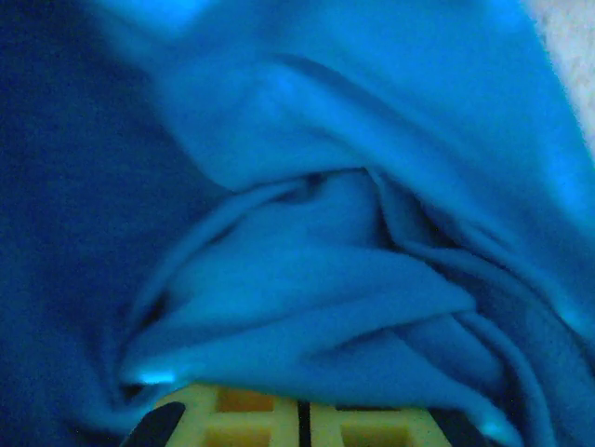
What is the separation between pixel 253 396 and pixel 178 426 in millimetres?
18

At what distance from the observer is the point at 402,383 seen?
0.066 m

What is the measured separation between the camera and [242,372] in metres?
0.068

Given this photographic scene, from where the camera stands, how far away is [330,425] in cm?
5.7

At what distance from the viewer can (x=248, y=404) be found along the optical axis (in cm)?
7.1

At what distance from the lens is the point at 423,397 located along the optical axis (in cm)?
6.3

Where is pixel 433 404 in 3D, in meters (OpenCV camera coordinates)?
(0.023, 0.030, 0.062)

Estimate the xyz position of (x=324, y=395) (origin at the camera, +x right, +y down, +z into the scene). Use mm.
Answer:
(5, 30, 64)

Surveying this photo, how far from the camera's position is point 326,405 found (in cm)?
6.2

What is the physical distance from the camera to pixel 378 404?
0.210ft

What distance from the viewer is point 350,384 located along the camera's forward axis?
6.6cm

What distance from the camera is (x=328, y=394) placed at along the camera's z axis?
0.064 meters

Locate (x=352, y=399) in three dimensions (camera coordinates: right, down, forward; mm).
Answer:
(10, 31, 65)
